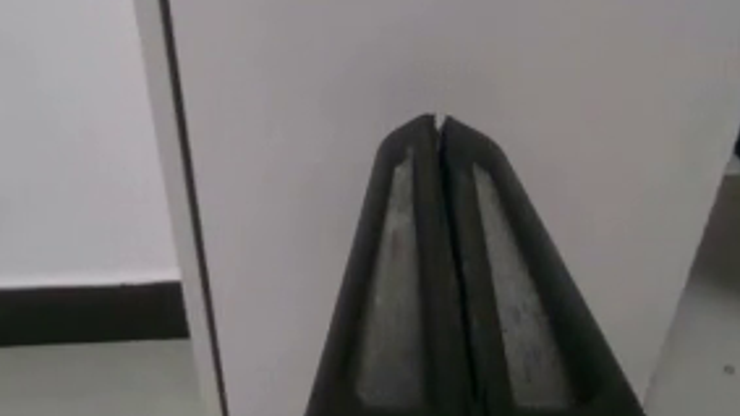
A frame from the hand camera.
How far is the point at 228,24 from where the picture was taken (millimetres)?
The camera sees the point at 228,24 at a depth of 297 mm.
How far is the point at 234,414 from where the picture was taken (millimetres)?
The camera sees the point at 234,414 at a depth of 446 mm.
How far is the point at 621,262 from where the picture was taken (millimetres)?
The camera sees the point at 621,262 at a depth of 407 mm.
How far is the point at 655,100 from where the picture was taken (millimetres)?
The camera sees the point at 655,100 at a depth of 345 mm.
